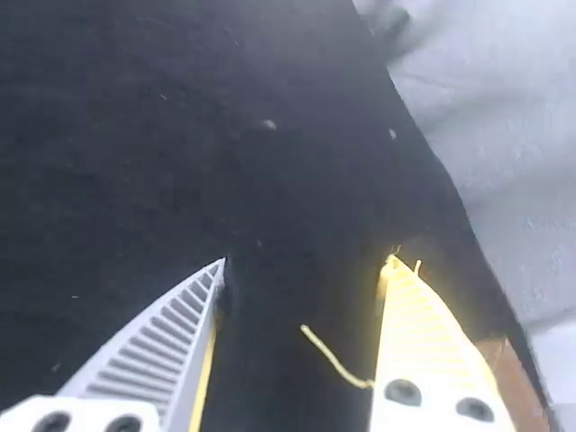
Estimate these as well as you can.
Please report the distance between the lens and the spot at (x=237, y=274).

Its depth is about 20 centimetres.

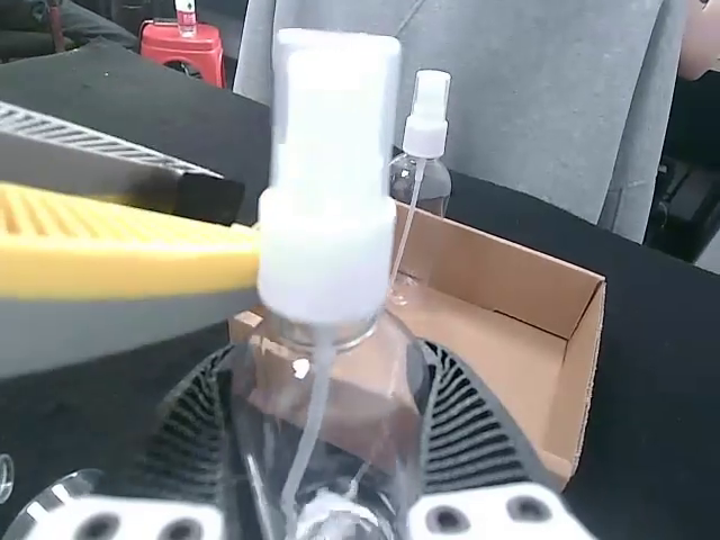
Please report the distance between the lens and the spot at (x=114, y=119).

Its depth is about 49 centimetres.

